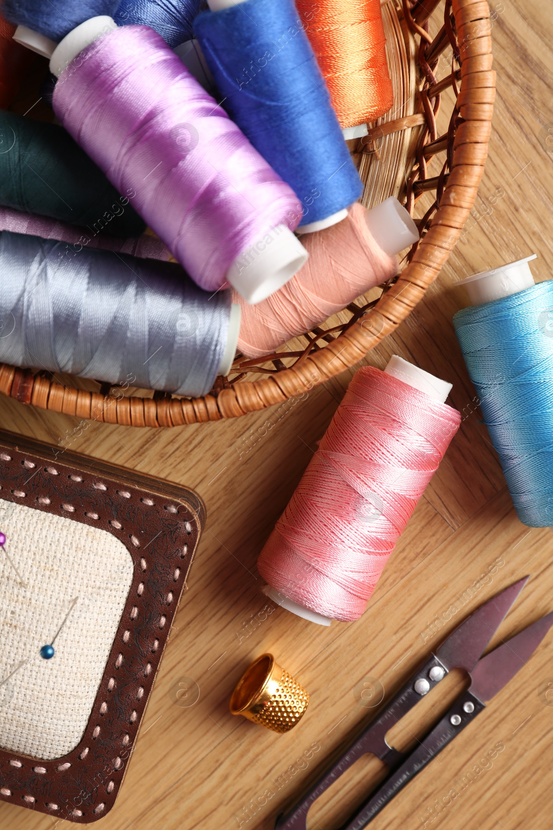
[request] From where the camera stands, is the lilac thread spool at pixel (177, 158) or the point at (105, 642) closer?
[reply] The lilac thread spool at pixel (177, 158).
[request] How much larger is the depth of the metal scissor blade at pixel (477, 630) than that of the white plastic spool cap at pixel (267, 265)? I need it in cm.
[reply] ~5.5 centimetres.
[request] Roughly how far is the lilac thread spool at pixel (177, 158) from the peach thread spool at pixel (359, 492) in the actual scene? I need it in cm.
[reply] ~8.8 centimetres.
[request] How far is the peach thread spool at pixel (359, 492) from where the picture was taken? I need it in cm.
[reply] ~20.3 centimetres.
[request] How far apart are the white plastic spool cap at pixel (267, 265) and the metal scissor blade at pixel (477, 630) in real space, point to point? I need it in cm.
[reply] ~12.1 centimetres.
